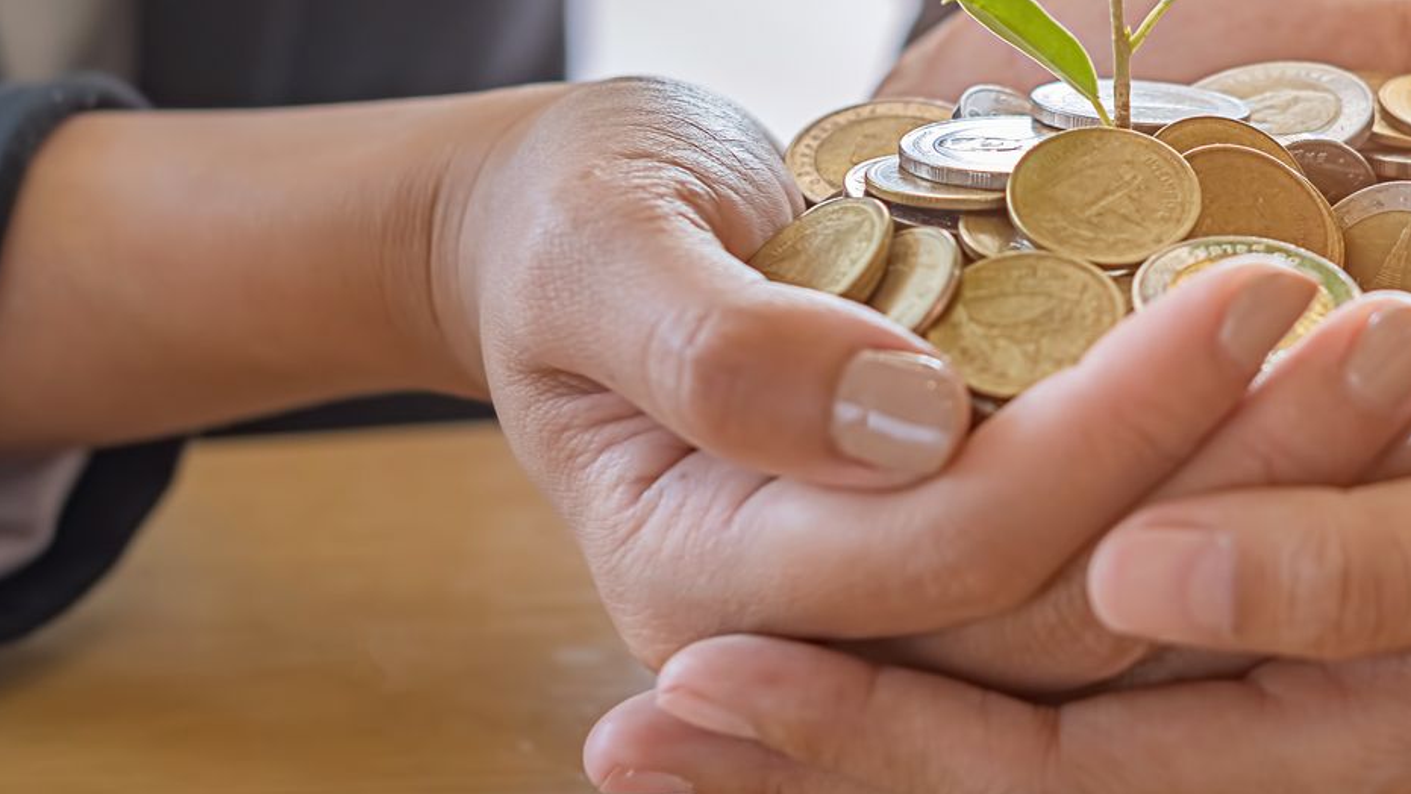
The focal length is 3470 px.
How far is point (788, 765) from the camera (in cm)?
35.8
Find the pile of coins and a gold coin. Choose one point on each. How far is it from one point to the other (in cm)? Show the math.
Pile of coins: at (1140, 202), depth: about 39.2 cm
Gold coin: at (1232, 252), depth: about 38.6 cm
Difference in the image plane: about 1.2 cm
Depth difference = 39.2 - 38.6 = 0.6 cm
Straight-line distance = sqrt(difference in the image plane^2 + depth difference^2) = sqrt(1.2^2 + 0.6^2) = 1.3 cm
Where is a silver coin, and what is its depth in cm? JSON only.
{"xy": [1143, 106], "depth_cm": 41.5}
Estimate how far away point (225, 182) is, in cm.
43.7
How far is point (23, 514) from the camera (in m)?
0.444
